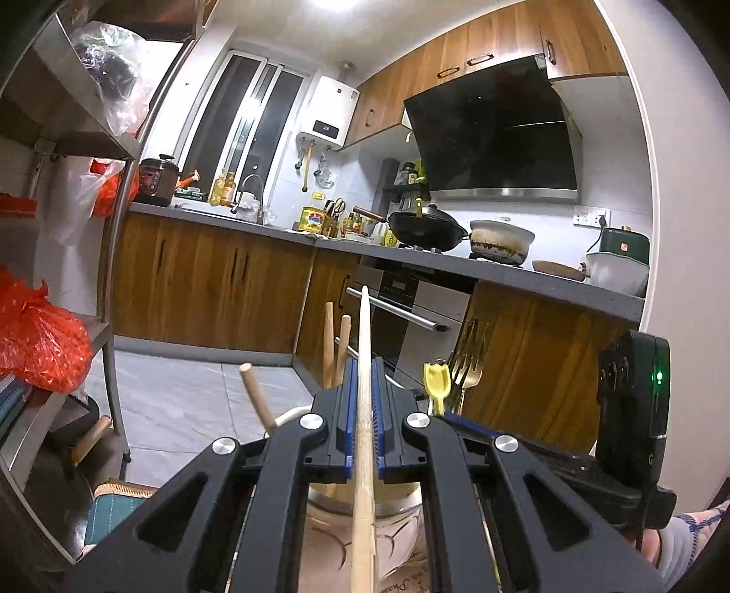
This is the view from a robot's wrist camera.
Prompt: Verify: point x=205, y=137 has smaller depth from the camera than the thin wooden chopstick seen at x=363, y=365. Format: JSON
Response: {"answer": false}

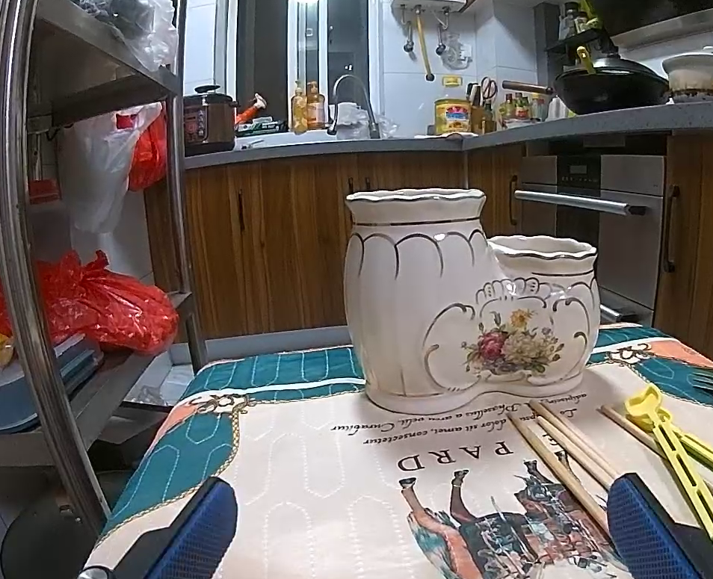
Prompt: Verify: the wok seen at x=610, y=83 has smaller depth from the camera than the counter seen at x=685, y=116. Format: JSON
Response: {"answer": false}

